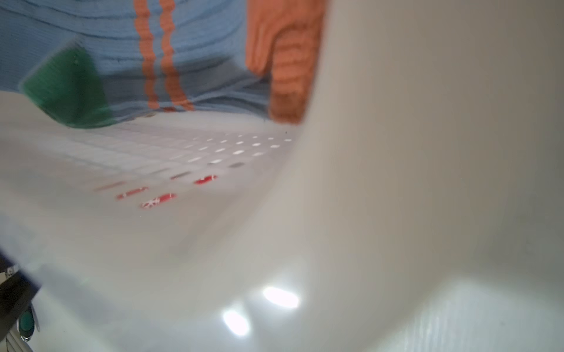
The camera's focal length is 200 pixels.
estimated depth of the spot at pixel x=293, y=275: 11.2 centimetres
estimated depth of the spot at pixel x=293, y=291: 13.0 centimetres
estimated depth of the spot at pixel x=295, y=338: 9.6 centimetres
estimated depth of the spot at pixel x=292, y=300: 13.0 centimetres
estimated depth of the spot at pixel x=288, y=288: 12.1 centimetres
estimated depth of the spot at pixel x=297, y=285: 12.9 centimetres
